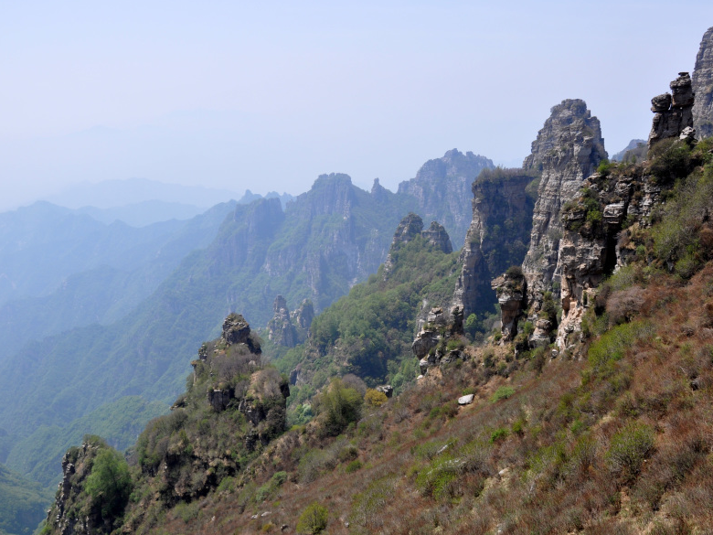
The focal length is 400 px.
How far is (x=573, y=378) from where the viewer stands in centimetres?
1415

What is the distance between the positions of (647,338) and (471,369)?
16994 millimetres

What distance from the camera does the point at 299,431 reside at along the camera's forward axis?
35632 mm

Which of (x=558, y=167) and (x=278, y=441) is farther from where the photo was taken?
(x=558, y=167)

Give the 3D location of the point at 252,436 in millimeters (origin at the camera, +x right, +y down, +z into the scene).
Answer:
(-8930, 15064, 37976)

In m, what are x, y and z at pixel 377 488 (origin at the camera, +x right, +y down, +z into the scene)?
(1.00, 8.87, 16.54)

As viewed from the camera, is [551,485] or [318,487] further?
[318,487]

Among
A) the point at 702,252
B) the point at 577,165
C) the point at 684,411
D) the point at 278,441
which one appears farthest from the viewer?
the point at 577,165

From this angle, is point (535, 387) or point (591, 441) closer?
point (591, 441)

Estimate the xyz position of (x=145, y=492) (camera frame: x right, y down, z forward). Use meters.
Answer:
(-19.68, 21.39, 41.90)

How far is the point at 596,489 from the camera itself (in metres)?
7.67

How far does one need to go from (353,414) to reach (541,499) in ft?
93.7

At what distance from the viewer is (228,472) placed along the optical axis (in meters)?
37.0

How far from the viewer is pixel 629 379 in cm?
1065

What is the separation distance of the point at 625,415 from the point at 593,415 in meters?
1.16

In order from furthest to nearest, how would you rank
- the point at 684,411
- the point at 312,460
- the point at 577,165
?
the point at 577,165
the point at 312,460
the point at 684,411

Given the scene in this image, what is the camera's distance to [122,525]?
40.3m

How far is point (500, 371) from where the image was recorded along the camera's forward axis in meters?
25.6

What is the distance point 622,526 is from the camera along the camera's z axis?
6393 mm

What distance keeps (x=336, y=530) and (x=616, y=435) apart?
33.8 feet

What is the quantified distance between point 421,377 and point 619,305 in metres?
20.8

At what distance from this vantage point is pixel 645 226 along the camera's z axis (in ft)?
59.7

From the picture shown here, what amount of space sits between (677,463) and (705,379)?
2.81 m
